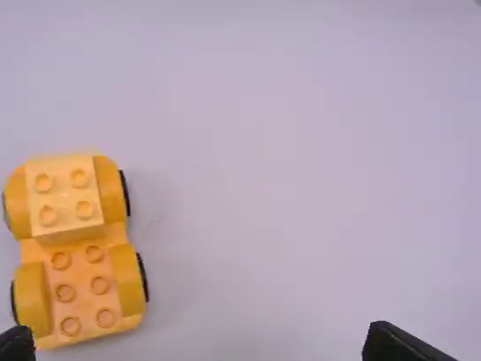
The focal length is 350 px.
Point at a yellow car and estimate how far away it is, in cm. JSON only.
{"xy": [79, 285], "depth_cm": 16.4}
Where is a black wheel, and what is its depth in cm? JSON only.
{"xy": [140, 261], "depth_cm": 17.3}
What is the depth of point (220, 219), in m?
0.214
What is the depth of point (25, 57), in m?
0.226
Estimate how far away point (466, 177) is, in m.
0.266
